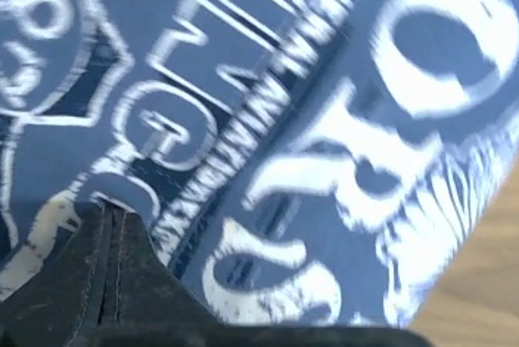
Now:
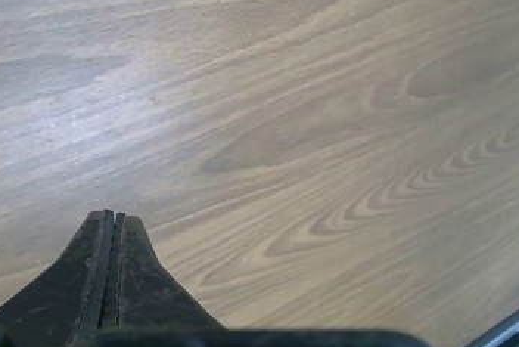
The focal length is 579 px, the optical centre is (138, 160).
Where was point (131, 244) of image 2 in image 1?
on the gripper
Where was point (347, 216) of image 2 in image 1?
out of view
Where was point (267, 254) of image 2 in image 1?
out of view
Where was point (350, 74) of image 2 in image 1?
out of view
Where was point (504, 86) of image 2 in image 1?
out of view
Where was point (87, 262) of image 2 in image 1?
on the gripper
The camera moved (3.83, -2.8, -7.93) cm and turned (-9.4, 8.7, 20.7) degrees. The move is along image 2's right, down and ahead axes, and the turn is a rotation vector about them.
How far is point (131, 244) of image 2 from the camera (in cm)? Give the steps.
Same point in image 1: it moves with the camera, so can't triangulate
Estimated depth: about 11.6 cm
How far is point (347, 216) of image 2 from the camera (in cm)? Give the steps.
Same point in image 1: out of view, so can't triangulate
Estimated depth: about 35.9 cm
